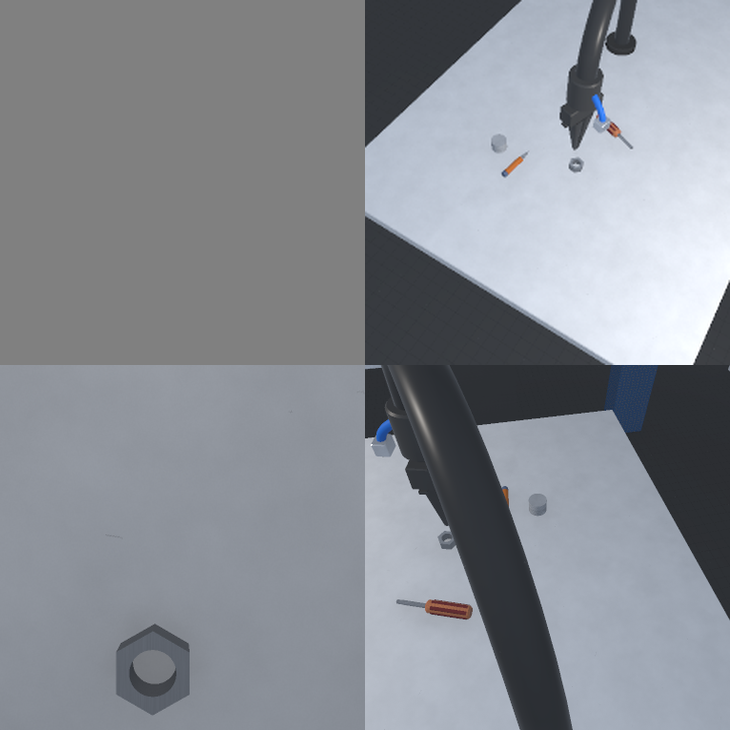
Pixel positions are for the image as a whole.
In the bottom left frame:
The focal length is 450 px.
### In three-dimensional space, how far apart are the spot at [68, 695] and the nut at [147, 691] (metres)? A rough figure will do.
0.04 m

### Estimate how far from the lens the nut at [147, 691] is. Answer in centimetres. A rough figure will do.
20 cm

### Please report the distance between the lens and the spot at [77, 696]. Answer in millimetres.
212 mm

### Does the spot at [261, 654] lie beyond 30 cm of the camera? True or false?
False

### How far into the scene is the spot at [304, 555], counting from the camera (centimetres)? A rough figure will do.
21 cm

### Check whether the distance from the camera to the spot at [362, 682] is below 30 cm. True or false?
True

